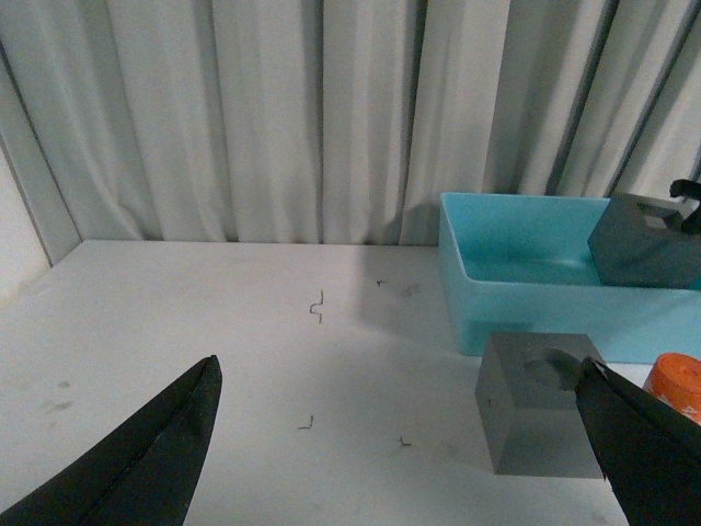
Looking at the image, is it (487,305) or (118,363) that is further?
(118,363)

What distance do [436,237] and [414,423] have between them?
346mm

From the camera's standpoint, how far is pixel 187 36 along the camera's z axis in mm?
523

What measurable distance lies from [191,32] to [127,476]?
0.577 meters

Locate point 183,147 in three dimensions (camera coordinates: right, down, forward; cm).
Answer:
(-22.9, -16.8, 59.6)

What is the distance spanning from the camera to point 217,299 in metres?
0.569

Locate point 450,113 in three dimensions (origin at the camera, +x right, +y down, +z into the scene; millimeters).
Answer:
(128, -199, 556)

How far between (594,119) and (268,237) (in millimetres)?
488

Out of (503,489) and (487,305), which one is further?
(487,305)

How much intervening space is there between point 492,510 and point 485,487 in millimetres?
19

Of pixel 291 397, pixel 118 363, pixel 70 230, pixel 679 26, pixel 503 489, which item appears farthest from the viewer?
pixel 70 230

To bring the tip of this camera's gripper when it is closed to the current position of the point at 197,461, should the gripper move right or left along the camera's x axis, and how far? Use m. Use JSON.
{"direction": "left", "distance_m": 0.040}

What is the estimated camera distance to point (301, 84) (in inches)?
21.86

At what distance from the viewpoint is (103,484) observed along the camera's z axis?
0.207 feet

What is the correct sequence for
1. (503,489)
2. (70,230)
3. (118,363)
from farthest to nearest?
(70,230) > (118,363) > (503,489)

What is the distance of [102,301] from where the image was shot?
0.563 m

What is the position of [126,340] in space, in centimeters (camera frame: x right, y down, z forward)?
(-25.9, 8.1, 50.4)

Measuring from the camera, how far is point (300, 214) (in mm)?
667

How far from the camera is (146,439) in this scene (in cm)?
7.2

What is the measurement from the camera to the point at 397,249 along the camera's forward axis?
0.686 metres

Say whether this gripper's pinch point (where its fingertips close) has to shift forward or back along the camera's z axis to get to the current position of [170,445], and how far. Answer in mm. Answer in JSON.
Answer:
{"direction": "back", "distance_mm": 25}

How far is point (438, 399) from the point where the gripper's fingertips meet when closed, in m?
0.353

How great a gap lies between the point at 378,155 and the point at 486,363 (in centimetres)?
33.5

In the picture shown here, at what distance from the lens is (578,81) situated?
0.554 meters

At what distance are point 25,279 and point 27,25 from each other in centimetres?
31.8

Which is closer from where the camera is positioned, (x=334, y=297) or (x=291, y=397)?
(x=291, y=397)

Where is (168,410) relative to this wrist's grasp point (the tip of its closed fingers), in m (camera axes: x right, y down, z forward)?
(-0.042, 0.004, -0.022)
